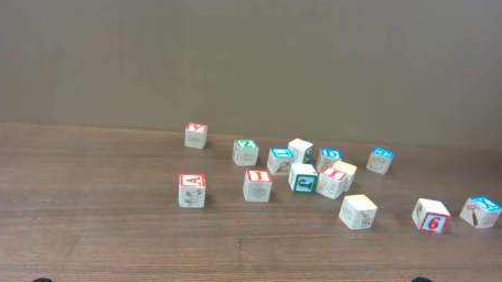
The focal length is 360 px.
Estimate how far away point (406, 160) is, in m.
0.64
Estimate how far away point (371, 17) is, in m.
0.57
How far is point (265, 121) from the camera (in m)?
0.64
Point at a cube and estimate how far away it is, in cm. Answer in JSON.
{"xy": [358, 212], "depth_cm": 42.0}
